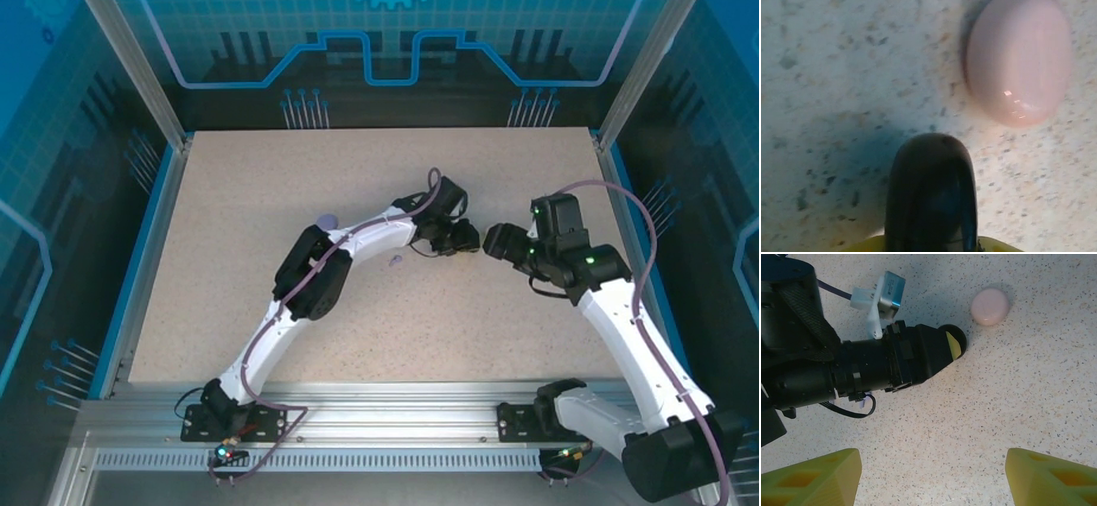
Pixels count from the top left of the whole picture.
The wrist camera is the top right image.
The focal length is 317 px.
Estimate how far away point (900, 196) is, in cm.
6.8
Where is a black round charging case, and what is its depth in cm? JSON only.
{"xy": [930, 188], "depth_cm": 6.6}
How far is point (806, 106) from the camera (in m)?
0.081
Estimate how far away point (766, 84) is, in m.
0.074
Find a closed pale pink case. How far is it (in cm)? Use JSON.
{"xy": [1017, 57], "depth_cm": 10.1}
